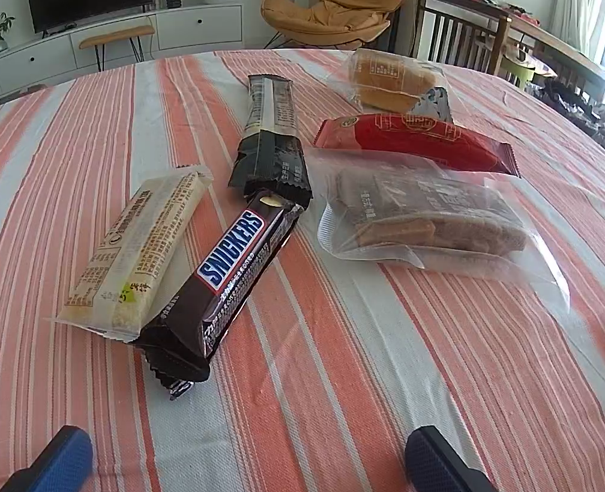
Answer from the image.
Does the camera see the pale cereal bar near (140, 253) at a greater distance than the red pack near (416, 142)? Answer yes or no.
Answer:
no
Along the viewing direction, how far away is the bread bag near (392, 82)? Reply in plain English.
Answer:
It's 10.9 in away.
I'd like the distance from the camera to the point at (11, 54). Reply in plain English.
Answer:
It's roughly 67.7 in from the lens.
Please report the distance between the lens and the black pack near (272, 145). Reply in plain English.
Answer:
It's roughly 8.3 in from the lens.
